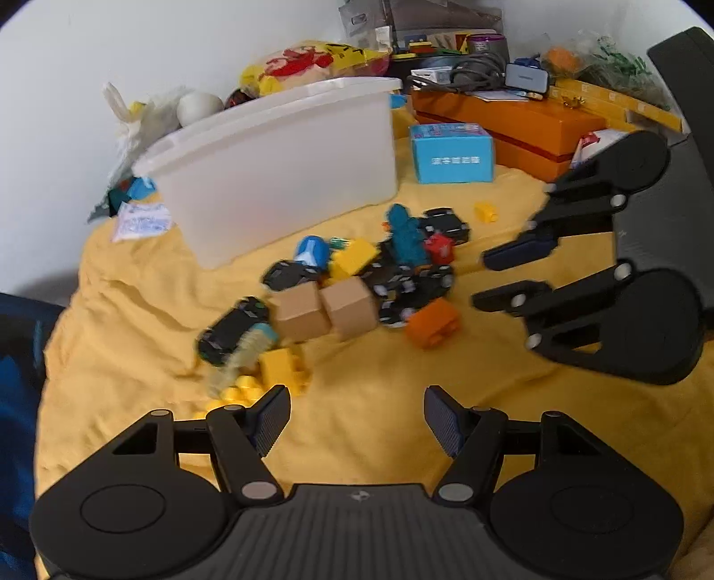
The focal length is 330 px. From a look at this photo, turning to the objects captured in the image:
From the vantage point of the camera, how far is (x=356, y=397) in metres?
0.196

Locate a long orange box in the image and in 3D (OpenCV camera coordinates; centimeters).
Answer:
(504, 123), at (19.4, -25.5, 35.0)

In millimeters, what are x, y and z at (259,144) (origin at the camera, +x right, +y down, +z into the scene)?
(-85, -153, 257)

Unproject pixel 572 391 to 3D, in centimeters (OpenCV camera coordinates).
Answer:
(13.1, 4.4, 16.7)

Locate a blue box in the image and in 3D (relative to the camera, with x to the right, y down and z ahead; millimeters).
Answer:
(451, 154), at (112, -192, 348)

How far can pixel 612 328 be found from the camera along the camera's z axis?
10.3 centimetres

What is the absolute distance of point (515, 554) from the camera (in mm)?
41

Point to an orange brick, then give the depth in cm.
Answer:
[432, 322], 20.9 cm

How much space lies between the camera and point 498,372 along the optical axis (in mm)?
189

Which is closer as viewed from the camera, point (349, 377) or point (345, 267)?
point (349, 377)

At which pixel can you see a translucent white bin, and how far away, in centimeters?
(286, 165), 28.3 centimeters

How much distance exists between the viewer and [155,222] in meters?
0.406

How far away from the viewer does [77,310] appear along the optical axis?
0.288 m

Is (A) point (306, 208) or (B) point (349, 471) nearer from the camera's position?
(B) point (349, 471)

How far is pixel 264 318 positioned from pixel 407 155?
331 mm

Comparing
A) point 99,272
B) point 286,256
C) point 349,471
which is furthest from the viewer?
point 99,272

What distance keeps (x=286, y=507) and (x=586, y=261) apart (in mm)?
291

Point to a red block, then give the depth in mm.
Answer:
(440,249), 252 mm

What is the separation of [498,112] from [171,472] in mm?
478

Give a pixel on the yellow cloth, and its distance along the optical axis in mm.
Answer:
(134, 339), 256 mm

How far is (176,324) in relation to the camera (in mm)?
264

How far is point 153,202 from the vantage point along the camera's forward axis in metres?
0.437

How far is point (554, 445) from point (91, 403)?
31.7 centimetres
